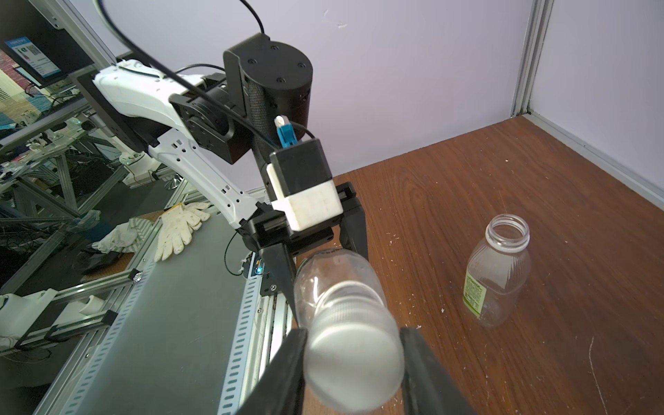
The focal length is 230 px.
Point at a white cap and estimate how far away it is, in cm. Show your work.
Location: (353, 352)
Edges: (304, 354), (403, 354)
Span in the image = 403 - 304 = 99 px
Real span ~ 3.4 cm
Distance from the camera = focal length * real span / span in the image = 230 * 3.4 / 99 = 7.9 cm
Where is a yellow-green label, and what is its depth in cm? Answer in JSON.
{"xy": [473, 288], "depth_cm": 32.0}
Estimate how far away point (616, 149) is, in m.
0.462
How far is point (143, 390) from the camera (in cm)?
46.4
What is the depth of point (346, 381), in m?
0.082
